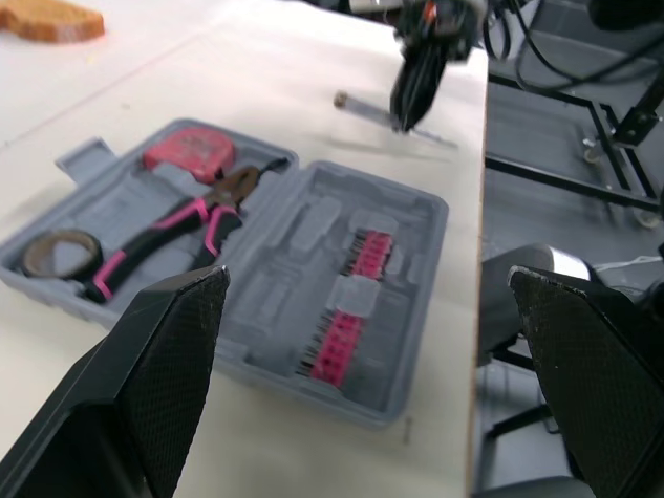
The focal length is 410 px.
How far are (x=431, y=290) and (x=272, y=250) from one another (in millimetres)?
109

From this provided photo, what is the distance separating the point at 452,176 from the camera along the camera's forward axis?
1.290 feet

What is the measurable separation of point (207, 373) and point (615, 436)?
74mm

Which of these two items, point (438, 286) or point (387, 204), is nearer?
point (438, 286)

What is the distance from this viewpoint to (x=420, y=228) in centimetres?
31.2

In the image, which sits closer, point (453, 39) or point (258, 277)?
point (258, 277)

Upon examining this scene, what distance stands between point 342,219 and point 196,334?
0.237 m

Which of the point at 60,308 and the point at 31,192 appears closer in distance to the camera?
the point at 60,308

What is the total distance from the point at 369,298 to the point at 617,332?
190 millimetres

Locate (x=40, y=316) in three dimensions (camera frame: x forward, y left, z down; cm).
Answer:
(22.9, 16.3, 3.8)

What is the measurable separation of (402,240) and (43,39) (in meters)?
0.474

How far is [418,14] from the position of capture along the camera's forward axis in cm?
32.1

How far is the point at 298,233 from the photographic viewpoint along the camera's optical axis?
0.959 ft

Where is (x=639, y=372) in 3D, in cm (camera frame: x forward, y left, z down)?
(6.1, -4.6, 1.8)

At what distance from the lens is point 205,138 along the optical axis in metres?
0.340

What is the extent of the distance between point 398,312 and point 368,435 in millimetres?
77

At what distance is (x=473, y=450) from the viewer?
21.2 centimetres

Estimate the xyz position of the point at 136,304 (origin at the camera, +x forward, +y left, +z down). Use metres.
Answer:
(0.072, 0.034, 0.010)

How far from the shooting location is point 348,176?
0.337 meters

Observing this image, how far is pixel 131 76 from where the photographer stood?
1.468 ft

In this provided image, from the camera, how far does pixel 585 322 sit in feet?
0.244

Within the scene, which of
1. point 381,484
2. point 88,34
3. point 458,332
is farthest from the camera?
point 88,34

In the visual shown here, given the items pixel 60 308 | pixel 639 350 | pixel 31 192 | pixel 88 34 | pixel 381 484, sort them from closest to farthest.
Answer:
pixel 639 350
pixel 381 484
pixel 60 308
pixel 31 192
pixel 88 34
